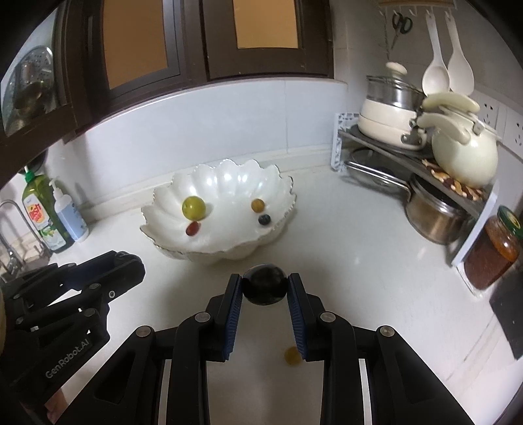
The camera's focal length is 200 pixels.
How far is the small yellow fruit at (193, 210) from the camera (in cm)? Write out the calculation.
Physical span ~ 4.8 cm
Opposite edges: (193, 195), (193, 221)
Span in the image = 221 - 195 = 26 px
Depth = focal length * physical span / span in the image = 200 * 4.8 / 26 = 36.9 cm
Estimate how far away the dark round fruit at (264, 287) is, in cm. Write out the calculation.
Physical span ~ 2.5 cm
Opposite edges: (264, 264), (264, 305)
Span in the image = 305 - 264 = 41 px
Depth = focal length * physical span / span in the image = 200 * 2.5 / 41 = 12.2 cm
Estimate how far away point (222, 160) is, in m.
0.48
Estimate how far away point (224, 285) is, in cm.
28.5
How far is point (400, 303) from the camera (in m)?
0.23
